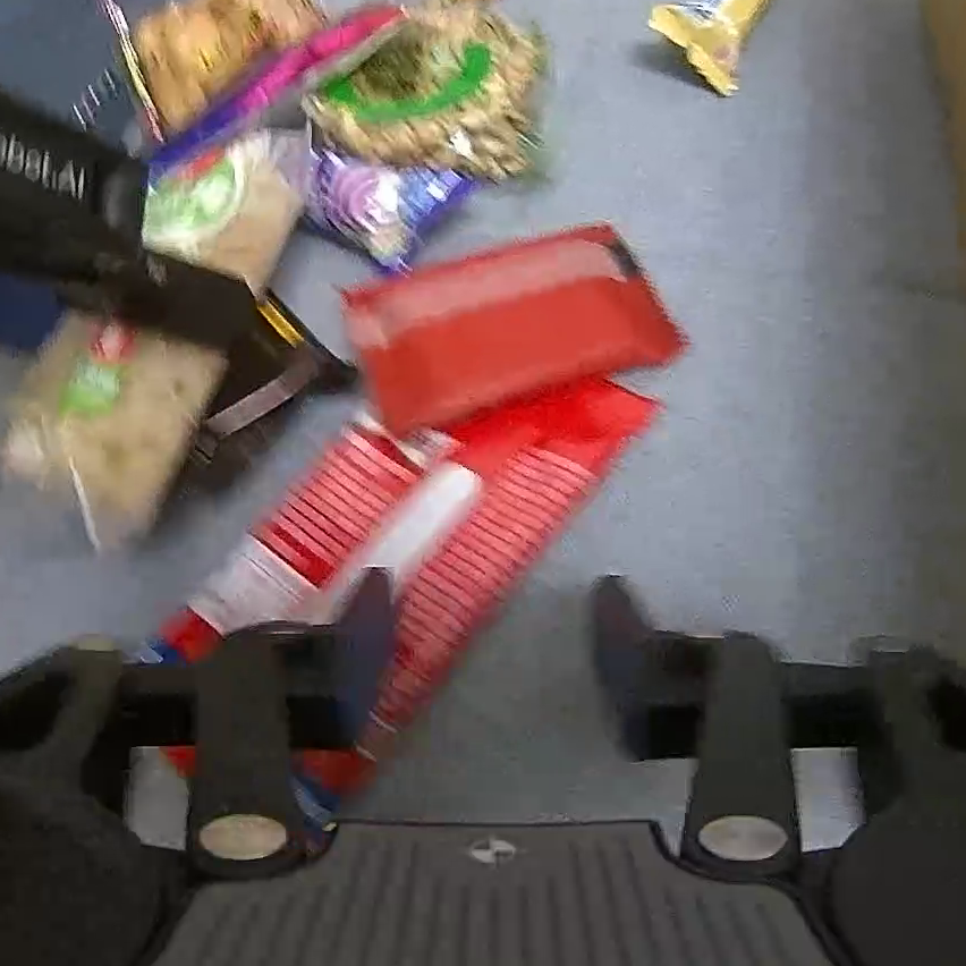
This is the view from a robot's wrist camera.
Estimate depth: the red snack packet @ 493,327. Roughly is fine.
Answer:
approx. 22 centimeters
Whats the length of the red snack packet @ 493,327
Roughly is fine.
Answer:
approx. 8 centimeters
